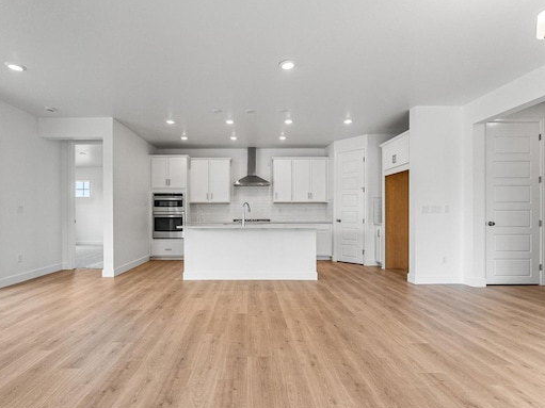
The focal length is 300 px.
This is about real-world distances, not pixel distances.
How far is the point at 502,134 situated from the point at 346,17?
3.64 m

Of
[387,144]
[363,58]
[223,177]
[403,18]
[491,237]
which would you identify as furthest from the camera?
[223,177]

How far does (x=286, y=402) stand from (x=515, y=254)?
4.66 meters

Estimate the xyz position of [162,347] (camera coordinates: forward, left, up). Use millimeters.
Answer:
(2259, 859, -1123)

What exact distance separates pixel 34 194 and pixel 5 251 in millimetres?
1071

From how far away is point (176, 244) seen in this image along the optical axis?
6.81 metres

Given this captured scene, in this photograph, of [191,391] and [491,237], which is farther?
[491,237]

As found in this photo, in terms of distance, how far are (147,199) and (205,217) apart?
148cm

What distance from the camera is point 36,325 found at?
2.65 meters

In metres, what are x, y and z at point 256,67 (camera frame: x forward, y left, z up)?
(3.27, 0.18, 1.45)

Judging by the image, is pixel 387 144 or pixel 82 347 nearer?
pixel 82 347

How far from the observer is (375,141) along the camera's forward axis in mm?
6476

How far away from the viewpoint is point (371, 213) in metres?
6.41

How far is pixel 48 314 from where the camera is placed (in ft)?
9.67

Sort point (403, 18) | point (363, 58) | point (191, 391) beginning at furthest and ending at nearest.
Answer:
point (363, 58), point (403, 18), point (191, 391)

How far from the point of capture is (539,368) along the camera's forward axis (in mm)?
2147

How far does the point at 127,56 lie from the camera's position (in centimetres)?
294

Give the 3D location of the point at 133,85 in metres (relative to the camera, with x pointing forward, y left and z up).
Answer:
(3.65, 1.72, 1.46)

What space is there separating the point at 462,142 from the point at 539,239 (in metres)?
1.78

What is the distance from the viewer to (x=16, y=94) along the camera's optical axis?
385 centimetres

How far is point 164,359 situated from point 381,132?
5.78 meters

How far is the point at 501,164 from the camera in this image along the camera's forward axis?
4.74m

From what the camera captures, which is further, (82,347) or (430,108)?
(430,108)
